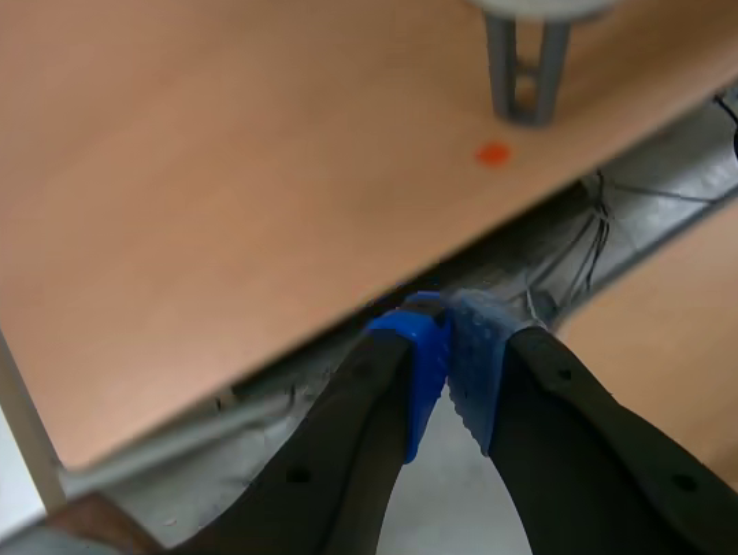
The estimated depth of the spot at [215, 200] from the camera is 49 centimetres.
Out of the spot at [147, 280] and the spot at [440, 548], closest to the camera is the spot at [147, 280].
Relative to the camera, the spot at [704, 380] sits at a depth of 37 centimetres.
